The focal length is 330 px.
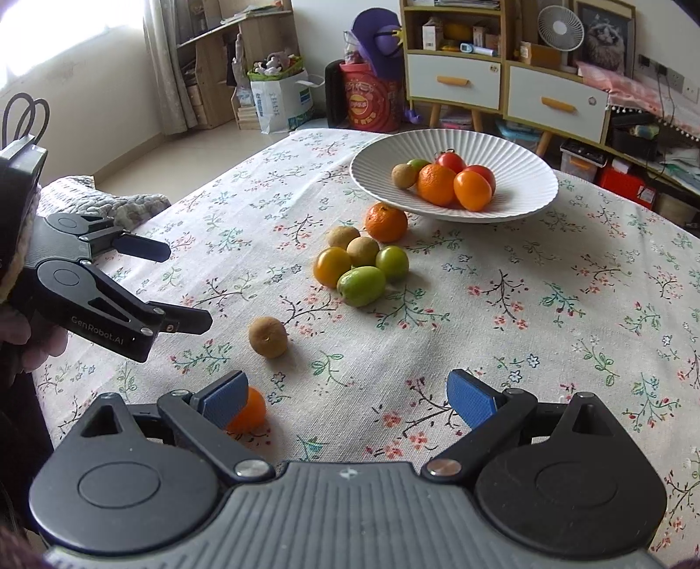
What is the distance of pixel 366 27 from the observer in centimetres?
97.9

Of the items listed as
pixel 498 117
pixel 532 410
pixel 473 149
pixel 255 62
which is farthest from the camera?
pixel 255 62

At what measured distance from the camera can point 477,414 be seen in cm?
10.0

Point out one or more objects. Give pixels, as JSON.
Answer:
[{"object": "small orange tomato", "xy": [248, 411]}]

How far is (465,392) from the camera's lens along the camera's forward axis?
113mm

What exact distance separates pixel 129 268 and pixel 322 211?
0.768 feet

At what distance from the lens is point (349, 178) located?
1.232 feet

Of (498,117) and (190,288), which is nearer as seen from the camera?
(190,288)

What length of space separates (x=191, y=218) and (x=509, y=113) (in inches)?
43.27

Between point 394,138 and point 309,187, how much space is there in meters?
0.119

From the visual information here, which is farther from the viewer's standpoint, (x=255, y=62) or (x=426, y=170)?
(x=255, y=62)

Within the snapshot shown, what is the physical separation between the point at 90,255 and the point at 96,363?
0.115 meters

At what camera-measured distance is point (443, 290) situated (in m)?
0.234

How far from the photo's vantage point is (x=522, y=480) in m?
0.048

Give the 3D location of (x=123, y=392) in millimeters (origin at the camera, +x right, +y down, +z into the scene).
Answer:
(-174, 74, 202)

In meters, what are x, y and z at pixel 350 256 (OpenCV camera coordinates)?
(0.003, -0.032, 0.252)

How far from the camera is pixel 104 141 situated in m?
1.563

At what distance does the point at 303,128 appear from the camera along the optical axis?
58.59 inches
